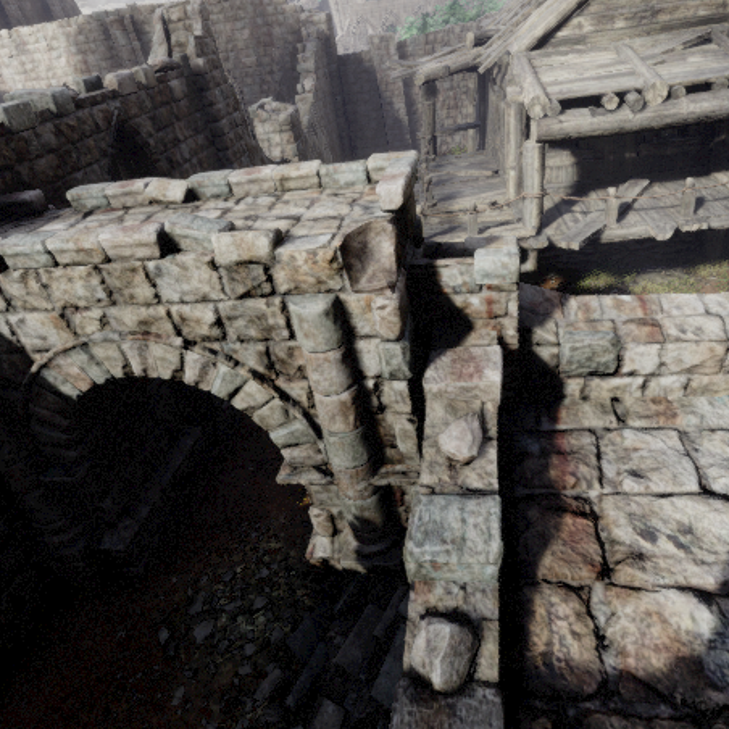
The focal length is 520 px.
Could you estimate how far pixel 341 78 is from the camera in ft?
86.9

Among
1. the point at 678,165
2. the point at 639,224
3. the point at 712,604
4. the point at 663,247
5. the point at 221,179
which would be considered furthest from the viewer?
the point at 663,247

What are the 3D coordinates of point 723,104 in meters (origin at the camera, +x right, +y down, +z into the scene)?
(6.74, -4.89, 8.81)

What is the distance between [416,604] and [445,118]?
2894 cm

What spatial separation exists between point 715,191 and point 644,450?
8.52 meters

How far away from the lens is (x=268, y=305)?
5030 millimetres

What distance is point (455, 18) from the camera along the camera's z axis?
3697 centimetres

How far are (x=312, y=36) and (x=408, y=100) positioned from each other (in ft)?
20.3

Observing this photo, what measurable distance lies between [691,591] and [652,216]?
848cm

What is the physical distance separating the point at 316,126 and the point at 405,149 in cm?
736

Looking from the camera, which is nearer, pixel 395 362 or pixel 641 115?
pixel 395 362

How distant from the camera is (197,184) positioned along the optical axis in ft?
20.7

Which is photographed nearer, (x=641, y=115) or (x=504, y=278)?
(x=504, y=278)

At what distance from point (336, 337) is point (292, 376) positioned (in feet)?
2.83

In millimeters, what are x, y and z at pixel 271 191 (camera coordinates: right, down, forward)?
(-1097, -2101, 6196)

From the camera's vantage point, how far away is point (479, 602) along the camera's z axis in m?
4.10

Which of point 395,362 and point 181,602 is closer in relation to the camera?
point 395,362

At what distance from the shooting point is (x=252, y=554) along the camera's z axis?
8003 millimetres

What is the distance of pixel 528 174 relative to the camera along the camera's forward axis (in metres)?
10.1

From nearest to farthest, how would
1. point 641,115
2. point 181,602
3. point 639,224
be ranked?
point 181,602
point 641,115
point 639,224

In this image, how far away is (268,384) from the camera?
18.2 ft

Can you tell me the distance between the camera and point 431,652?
3.78 meters

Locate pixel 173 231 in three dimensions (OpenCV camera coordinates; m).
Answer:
(-1.75, -1.25, 4.87)
